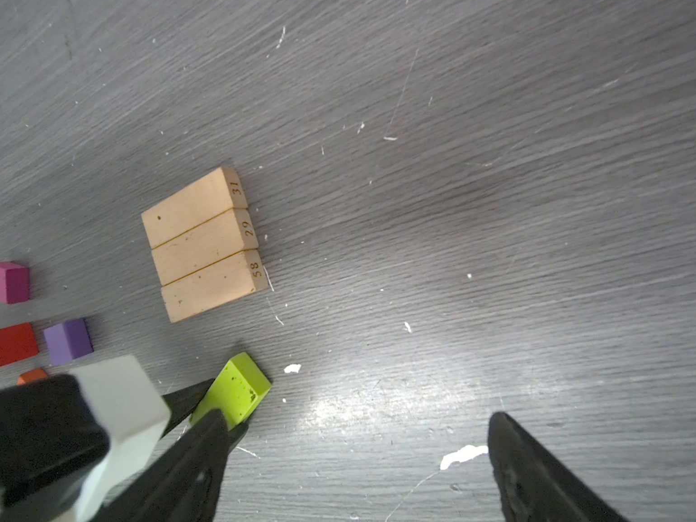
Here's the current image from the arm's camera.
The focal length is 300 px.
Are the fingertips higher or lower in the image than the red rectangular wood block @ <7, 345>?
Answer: lower
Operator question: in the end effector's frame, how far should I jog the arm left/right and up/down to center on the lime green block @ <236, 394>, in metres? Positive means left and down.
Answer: (0.076, 0.074)
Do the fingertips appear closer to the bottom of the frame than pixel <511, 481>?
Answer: no
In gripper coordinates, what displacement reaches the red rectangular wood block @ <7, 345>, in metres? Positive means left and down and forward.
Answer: (0.305, 0.099, 0.143)
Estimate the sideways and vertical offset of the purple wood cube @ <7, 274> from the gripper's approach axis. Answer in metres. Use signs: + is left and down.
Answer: (0.305, 0.047)
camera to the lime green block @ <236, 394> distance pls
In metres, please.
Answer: 0.192
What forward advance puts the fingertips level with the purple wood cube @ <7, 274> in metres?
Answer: 0.169
